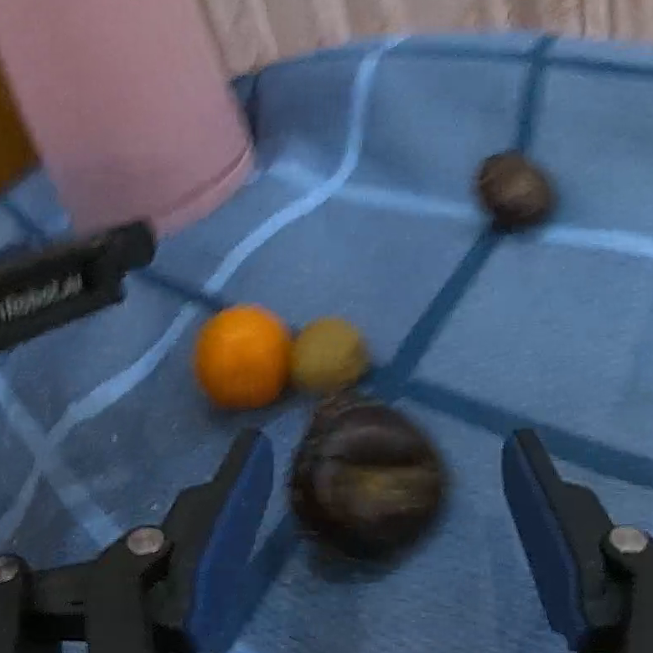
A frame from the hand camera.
> To decrease the gap between the small yellow-green fruit located at (327,356) and the small dark fruit located at (511,191) by moving only the small yellow-green fruit located at (327,356), do I sweep it left or right in the image?
right
> If a vertical line swept across the image from right to left, which would it hit last: the large dark purple fruit located at (369,486) or the small dark fruit located at (511,191)?
the large dark purple fruit
